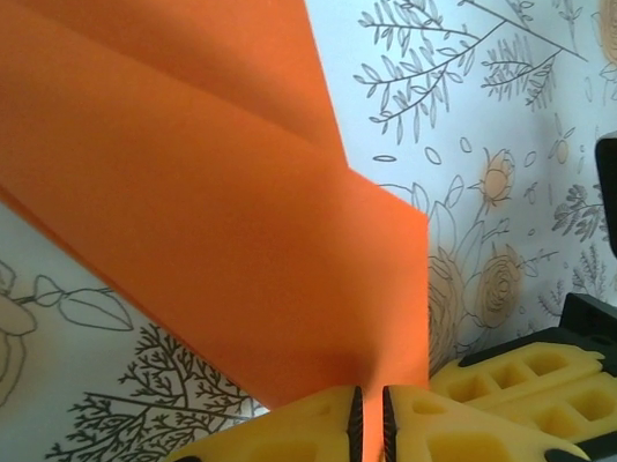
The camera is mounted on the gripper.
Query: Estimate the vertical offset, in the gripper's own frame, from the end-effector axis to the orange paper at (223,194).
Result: Up by 44 millimeters.
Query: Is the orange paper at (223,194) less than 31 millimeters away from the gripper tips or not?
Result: No.
